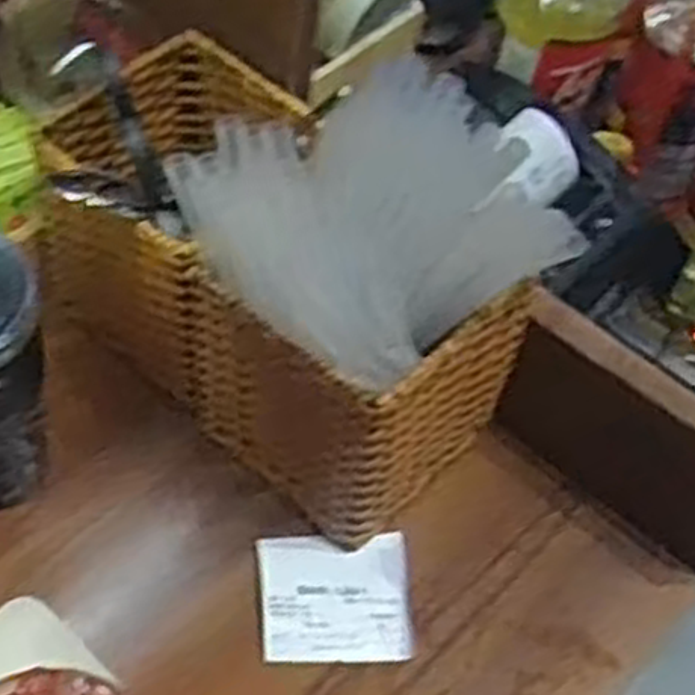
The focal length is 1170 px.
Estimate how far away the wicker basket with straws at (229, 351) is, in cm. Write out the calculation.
Edges: (69, 108), (469, 448)
Actual span ~ 27.6 cm
Span in the image = sqrt((469 - 69)**2 + (448 - 108)**2) = 525 px
Distance = focal length * actual span / span in the image = 1170 * 27.6 / 525 = 61.5 cm
